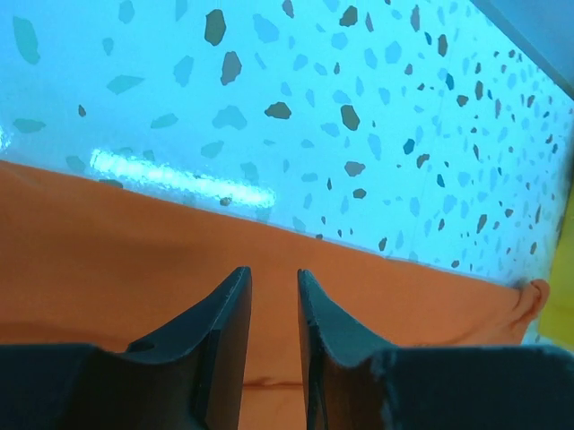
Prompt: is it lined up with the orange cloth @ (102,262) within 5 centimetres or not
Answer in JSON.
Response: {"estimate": false}

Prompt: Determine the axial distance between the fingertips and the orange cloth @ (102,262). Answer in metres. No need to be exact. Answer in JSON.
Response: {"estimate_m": 0.02}

